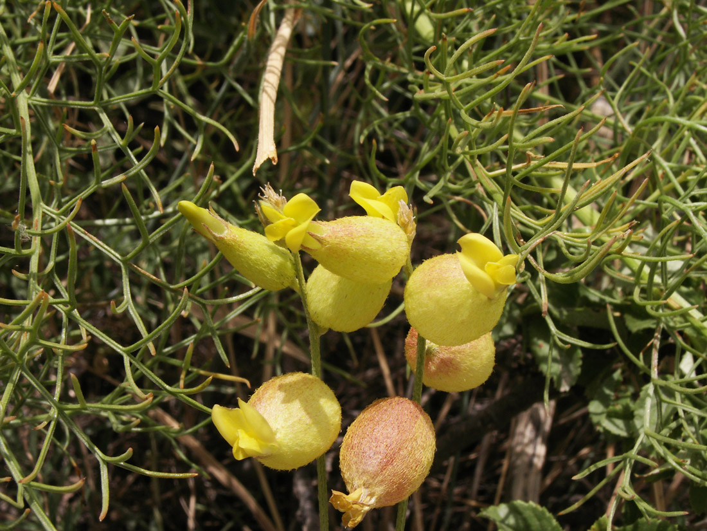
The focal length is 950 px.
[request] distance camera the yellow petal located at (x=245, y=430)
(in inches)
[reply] It's about 6.4 inches away.
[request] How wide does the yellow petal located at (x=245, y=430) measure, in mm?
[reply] roughly 8 millimeters
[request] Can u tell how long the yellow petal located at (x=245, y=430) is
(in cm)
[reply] Around 1.3 centimeters, longest side.
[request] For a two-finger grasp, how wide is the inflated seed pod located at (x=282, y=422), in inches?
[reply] Just about 0.6 inches.
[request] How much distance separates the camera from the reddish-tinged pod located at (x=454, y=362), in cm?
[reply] 17.9 centimeters or so.
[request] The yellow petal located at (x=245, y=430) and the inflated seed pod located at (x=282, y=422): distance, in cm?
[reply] My estimate is 0.7 centimeters.
